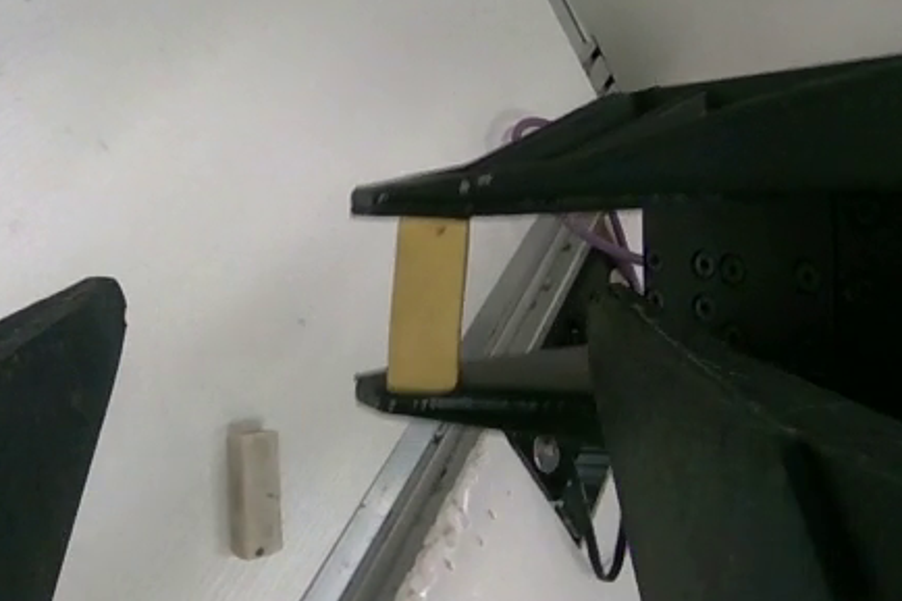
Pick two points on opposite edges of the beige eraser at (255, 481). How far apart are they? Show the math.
Actual size ≈ 5.3 cm
Edge pixels: (255, 431), (255, 556)
Size in pixels = 556 - 431 = 125 px
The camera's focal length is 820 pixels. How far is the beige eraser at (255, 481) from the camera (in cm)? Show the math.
Depth = focal length × actual size / size in pixels = 820 × 5.3 / 125 = 34.8 cm
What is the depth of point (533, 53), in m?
0.616
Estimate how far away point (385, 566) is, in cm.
42.6
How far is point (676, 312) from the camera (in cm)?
18.4
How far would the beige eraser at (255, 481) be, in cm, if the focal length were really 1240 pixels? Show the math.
Depth = focal length × actual size / size in pixels = 1240 × 5.3 / 125 = 52.6 cm
